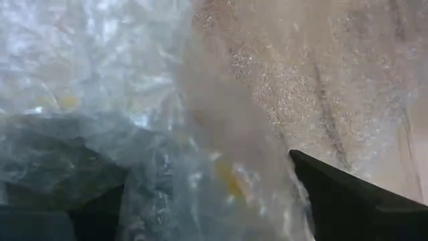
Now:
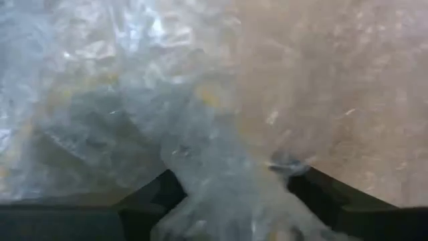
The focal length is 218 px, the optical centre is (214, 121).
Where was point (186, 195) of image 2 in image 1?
on the gripper
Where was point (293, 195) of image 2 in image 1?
on the gripper
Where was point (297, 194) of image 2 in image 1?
on the gripper
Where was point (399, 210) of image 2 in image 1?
on the gripper
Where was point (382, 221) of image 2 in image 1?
on the gripper
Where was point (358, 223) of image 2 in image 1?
on the gripper
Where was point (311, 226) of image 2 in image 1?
on the gripper
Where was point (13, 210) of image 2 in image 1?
on the gripper
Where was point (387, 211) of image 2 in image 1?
on the gripper
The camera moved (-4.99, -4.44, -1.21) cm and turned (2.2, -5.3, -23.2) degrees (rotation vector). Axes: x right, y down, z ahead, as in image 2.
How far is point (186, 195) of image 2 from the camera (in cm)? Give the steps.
In image 1: it moves with the camera, so can't triangulate
Estimated depth ~ 7.5 cm
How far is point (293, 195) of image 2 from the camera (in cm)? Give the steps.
In image 1: it moves with the camera, so can't triangulate
Estimated depth ~ 8.2 cm
